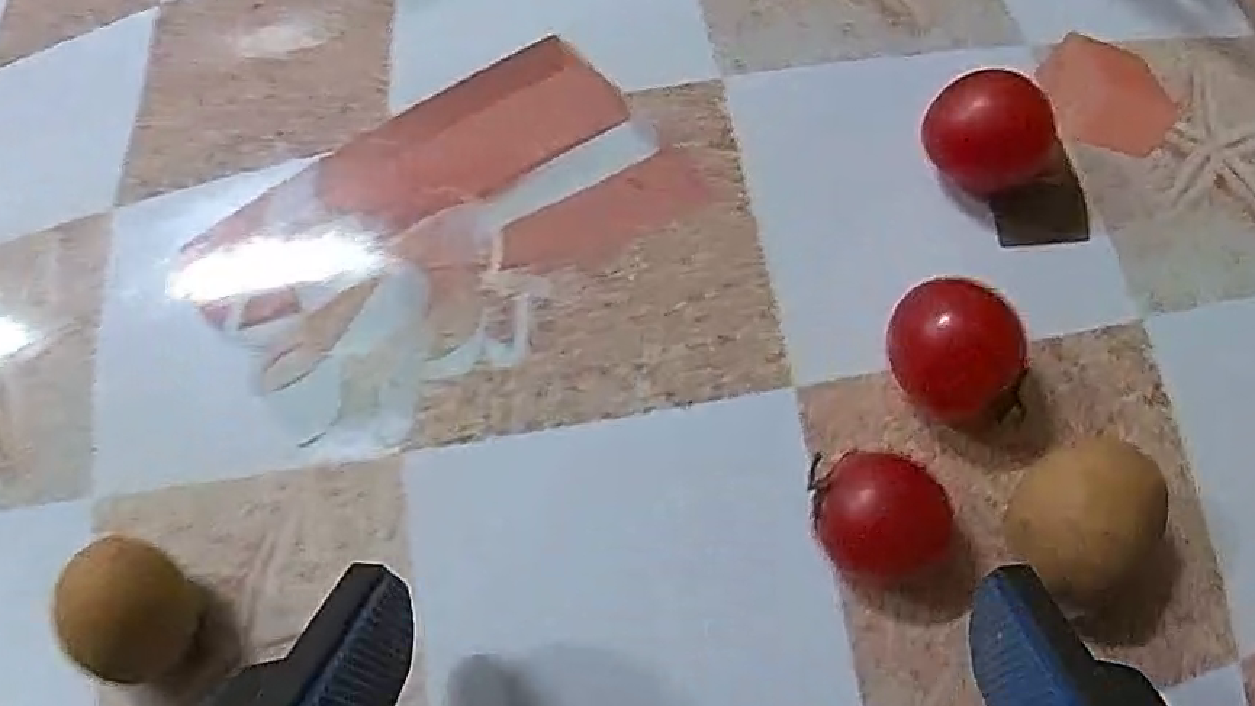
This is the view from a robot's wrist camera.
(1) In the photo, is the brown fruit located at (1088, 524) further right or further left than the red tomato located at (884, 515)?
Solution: Right.
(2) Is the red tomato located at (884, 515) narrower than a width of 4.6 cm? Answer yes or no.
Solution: Yes.
